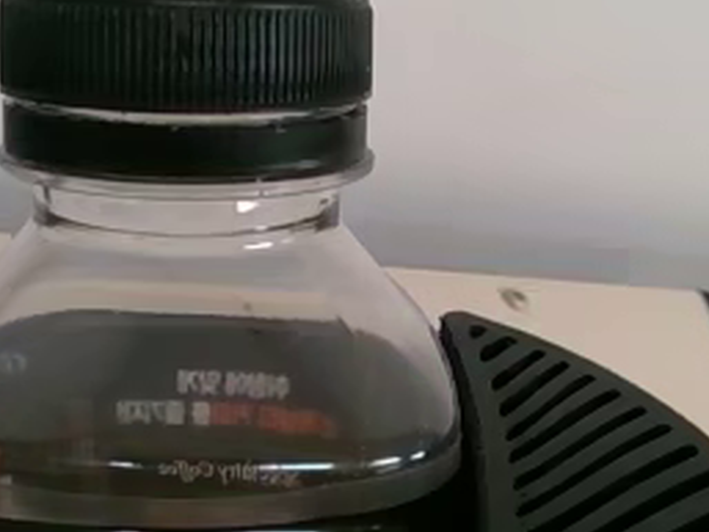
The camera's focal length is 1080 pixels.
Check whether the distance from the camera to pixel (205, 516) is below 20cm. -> yep
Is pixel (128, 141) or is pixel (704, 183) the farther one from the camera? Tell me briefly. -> The farther one is pixel (704, 183).
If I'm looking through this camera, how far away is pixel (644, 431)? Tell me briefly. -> Approximately 10cm.
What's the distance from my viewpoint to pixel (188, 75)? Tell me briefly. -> 9cm.
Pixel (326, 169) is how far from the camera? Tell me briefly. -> I'd say 10cm.
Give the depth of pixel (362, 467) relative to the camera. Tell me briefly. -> Pixel (362, 467) sits about 9cm away.
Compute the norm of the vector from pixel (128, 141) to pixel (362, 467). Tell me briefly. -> Around 4cm.
